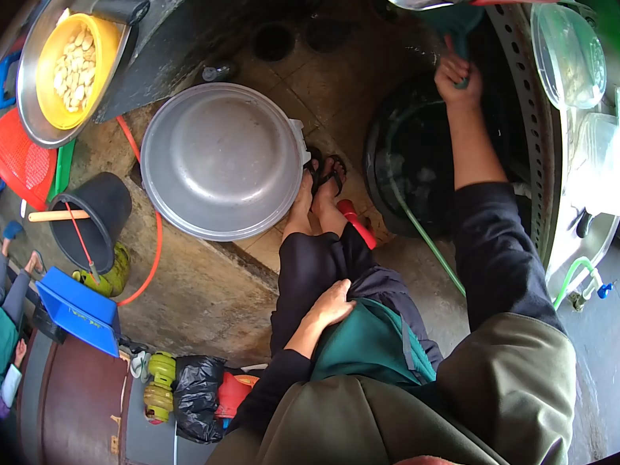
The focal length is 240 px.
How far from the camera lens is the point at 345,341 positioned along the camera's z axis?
399 millimetres

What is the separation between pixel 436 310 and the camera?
73.6 cm

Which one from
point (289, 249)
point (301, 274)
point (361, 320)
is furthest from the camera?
point (289, 249)

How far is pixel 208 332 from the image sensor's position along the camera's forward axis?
51.15 inches

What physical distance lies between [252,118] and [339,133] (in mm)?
303

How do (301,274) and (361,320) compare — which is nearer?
(361,320)

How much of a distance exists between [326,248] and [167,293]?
3.076ft

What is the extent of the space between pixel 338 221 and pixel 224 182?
423mm

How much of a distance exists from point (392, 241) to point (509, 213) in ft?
2.751

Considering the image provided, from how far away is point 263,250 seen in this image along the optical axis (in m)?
1.084

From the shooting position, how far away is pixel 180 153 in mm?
720

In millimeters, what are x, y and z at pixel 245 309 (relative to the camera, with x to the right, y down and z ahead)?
(-333, 394, 1174)

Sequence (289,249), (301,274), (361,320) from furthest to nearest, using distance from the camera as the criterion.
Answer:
(289,249) → (301,274) → (361,320)

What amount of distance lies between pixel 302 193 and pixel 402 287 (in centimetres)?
46.4

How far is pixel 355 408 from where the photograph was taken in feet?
0.492

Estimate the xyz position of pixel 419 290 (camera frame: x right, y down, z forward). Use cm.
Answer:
(40.9, 21.8, 82.8)

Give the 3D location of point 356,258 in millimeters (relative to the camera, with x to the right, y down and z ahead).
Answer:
(117, 66, 606)

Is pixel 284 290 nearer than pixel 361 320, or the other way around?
pixel 361 320

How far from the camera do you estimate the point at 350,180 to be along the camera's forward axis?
93.9 cm

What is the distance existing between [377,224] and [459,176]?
75.2 centimetres

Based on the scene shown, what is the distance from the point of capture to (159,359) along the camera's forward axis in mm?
1362

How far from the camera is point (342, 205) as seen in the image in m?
0.950
